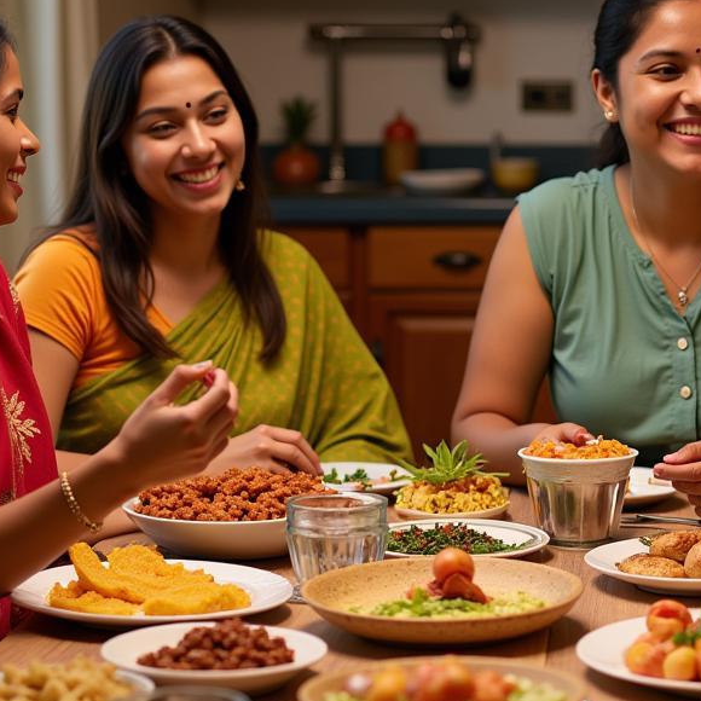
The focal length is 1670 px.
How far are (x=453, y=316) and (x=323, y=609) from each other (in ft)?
9.52

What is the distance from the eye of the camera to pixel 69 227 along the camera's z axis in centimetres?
259

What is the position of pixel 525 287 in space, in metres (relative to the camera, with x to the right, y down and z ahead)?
(0.27, -0.10, 2.53)

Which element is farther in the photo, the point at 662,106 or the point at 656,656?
the point at 662,106

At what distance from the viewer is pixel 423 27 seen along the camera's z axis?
16.2 feet

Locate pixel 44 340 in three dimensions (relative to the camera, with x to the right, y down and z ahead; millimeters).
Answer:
(-442, -15, 2431)

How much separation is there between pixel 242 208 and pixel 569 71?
2.48 m

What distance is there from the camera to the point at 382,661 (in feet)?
4.68

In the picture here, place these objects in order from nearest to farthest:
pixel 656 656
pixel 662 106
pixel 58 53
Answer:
1. pixel 656 656
2. pixel 662 106
3. pixel 58 53

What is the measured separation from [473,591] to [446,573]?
29 millimetres

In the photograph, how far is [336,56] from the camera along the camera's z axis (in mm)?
4989

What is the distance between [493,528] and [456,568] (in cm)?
35

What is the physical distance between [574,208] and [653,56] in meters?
0.27

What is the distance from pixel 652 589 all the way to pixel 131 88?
1.27 m

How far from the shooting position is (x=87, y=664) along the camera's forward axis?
1.31 meters

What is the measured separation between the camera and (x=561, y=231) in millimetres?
2534

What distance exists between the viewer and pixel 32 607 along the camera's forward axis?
1596mm

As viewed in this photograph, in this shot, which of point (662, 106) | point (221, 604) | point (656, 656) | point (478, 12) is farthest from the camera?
point (478, 12)

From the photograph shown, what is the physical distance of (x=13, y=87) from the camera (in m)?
1.93

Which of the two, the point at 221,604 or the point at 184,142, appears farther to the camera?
the point at 184,142

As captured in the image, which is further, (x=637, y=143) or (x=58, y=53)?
(x=58, y=53)

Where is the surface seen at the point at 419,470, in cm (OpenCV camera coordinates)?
(9, 15, 205)

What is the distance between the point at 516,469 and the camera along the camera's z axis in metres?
2.30
